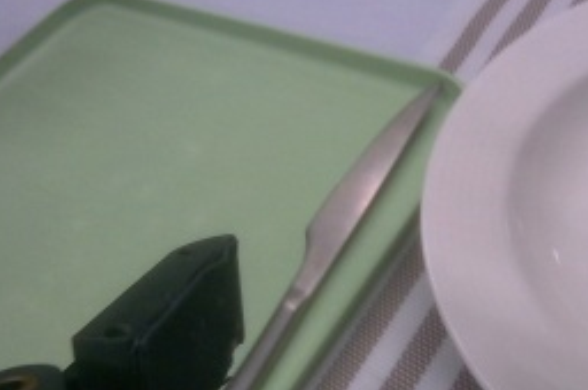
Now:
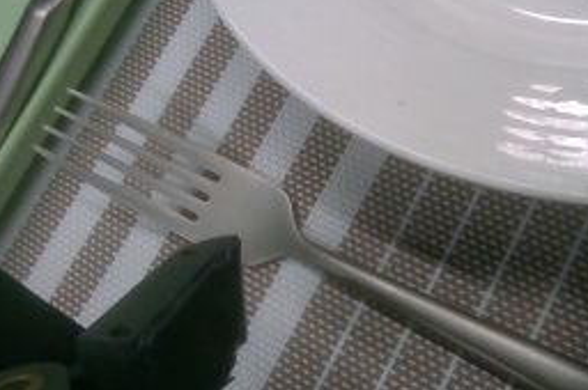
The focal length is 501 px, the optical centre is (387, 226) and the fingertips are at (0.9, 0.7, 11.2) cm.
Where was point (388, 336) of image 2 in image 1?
out of view
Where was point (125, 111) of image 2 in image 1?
[346, 388]
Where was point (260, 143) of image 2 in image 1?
out of view
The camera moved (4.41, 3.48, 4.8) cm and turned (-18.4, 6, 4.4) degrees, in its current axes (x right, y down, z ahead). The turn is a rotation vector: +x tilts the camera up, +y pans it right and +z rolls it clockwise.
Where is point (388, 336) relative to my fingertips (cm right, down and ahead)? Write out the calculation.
Same point in image 1: out of view, so can't triangulate
Estimated depth ≈ 12.0 cm
Right of the camera = (x - centre x) · depth / focal length = (388 - 387) · 12.0 / 501 = 0.0 cm
Down from the camera = (y - centre y) · depth / focal length = (336 - 226) · 12.0 / 501 = 2.6 cm
From the fingertips = (right, down, depth) - fingertips = (0.0, 2.6, 12.0) - (0.9, 0.7, 11.2) = (-0.9, 1.9, 0.8) cm
Would closing now pinch that exact spot? no
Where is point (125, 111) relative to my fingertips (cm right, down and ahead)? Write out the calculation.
Same point in image 1: (346, 388)
Lens distortion: small
Without the rotation = (346, 388) rotated by (18.4, -6, -4.4) degrees = (302, 227)
Parallax in x = 302 - 125 = 177 px
Pixels from centre = 302 - 387 = -85 px
Depth = (focal length · move right - pixels from centre · move ahead) / parallax = (501 · 4.41 - (-85) · 4.8) / 177 = (2209.41 - (-408)) / 177 = 2617.41 / 177 = 14.8 cm
Right of the camera = (x - centre x) · depth / focal length = (125 - 387) · 14.8 / 501 = -7.7 cm
Down from the camera = (y - centre y) · depth / focal length = (111 - 226) · 14.8 / 501 = -3.4 cm
From the fingertips = (right, down, depth) - fingertips = (-7.7, -3.4, 14.8) - (0.9, 0.7, 11.2) = (-8.6, -4.1, 3.6) cm
Would closing now pinch that exact spot? no
